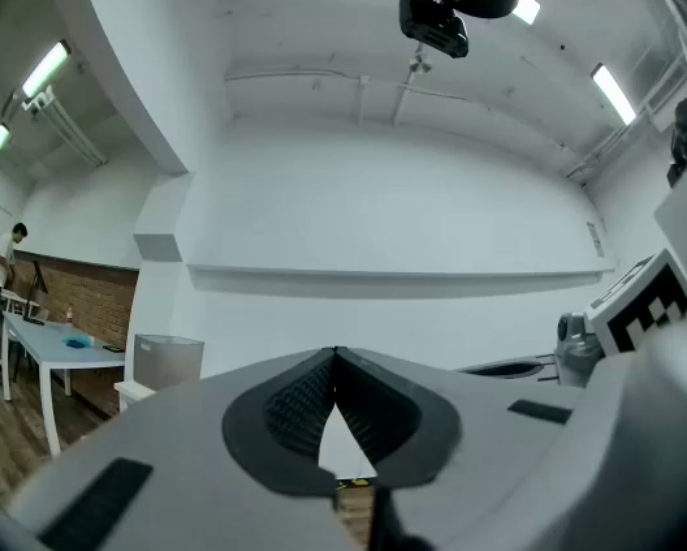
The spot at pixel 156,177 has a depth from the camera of 3.4 feet.
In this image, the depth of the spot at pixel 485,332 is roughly 4.5 feet.
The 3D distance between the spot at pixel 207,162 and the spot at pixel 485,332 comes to 8.7 feet.
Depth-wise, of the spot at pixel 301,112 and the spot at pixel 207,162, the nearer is the spot at pixel 207,162.
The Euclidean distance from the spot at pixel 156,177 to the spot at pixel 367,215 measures 5.5 feet.
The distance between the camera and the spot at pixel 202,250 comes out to 3.7 feet.
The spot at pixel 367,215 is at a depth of 4.3 feet.
